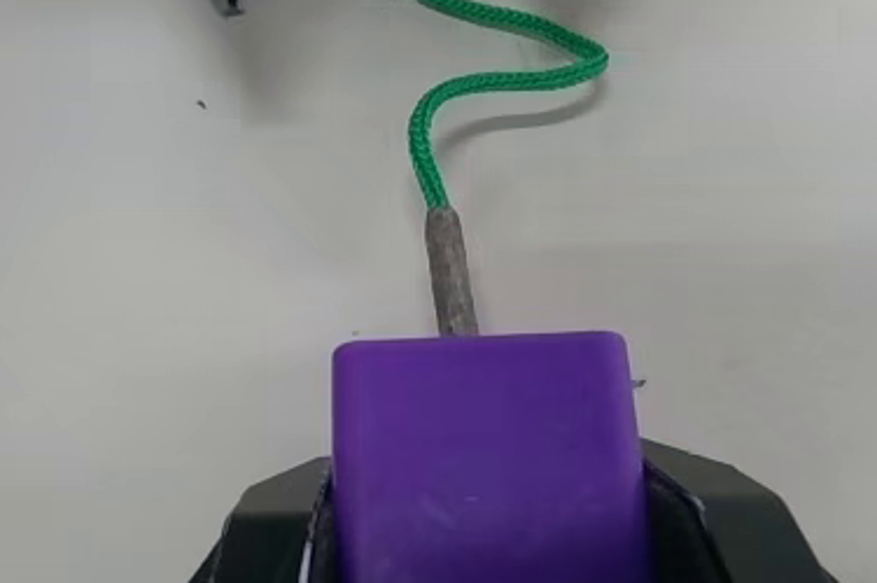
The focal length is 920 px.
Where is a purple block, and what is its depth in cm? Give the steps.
Position in the image: (486, 451)
Edges: (334, 496), (639, 483)
Span in pixels = √((639 - 334)² + (496 - 483)²) = 305 px
True span ≈ 2.8 cm
Distance from the camera = focal length · true span / span in pixels = 920 · 2.8 / 305 = 8.4 cm
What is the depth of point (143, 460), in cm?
10.8
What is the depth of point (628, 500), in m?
0.082
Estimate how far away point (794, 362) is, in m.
0.109
